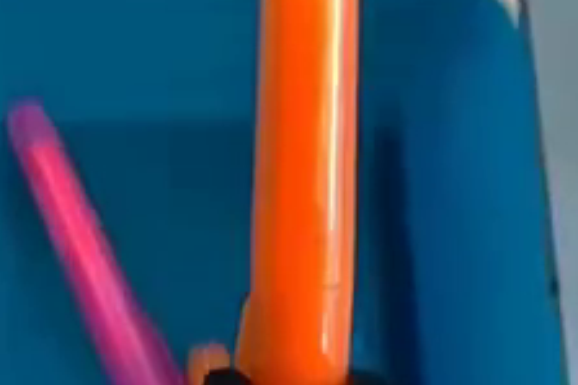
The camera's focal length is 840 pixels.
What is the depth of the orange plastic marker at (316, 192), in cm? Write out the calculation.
Actual size ≈ 1.1 cm
Edges: (256, 189), (354, 195)
Size in the image = √((354 − 256)² + (195 − 189)²) = 98 px
Distance from the camera = focal length × actual size / size in the image = 840 × 1.1 / 98 = 9.4 cm
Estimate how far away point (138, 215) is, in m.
0.204
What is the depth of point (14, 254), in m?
0.199
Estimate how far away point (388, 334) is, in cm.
20.2
